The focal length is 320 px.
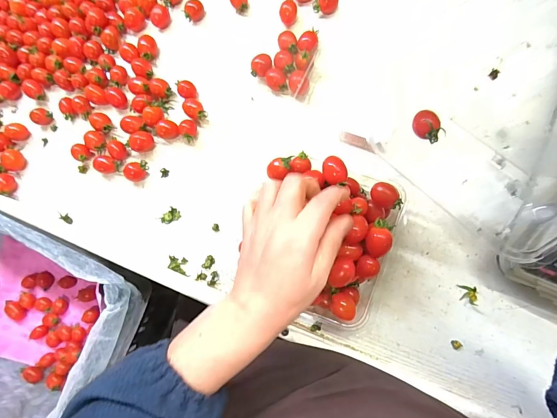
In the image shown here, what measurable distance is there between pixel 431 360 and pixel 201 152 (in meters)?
0.385

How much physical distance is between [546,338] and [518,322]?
28 millimetres

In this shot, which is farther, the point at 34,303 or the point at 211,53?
the point at 34,303

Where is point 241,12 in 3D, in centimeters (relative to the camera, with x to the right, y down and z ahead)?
(-5.3, -28.4, 46.9)

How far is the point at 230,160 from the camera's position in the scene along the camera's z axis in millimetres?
434

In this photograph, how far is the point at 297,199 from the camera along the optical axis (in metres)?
0.266

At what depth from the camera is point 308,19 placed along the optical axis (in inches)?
17.83

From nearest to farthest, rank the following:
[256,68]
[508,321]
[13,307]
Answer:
[508,321], [256,68], [13,307]

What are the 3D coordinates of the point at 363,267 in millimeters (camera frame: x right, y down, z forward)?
(89, 61, 325)

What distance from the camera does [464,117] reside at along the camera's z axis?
0.870 ft

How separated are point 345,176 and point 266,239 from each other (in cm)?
12.0

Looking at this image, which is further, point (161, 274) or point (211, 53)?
point (211, 53)

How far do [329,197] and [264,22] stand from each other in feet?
1.095

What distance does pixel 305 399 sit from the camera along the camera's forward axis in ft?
0.915

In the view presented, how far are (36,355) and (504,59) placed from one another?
798 mm

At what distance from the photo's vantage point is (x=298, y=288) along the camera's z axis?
0.251 meters

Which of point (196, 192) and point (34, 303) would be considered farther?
point (34, 303)

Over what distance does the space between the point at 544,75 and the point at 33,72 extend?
2.004ft

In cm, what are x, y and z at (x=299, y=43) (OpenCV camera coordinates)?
(2.9, -22.0, 42.7)

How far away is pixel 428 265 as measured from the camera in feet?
1.210

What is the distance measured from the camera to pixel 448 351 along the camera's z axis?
347 mm

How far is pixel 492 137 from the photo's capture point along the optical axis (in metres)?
0.257

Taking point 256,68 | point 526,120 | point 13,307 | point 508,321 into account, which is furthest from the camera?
point 13,307
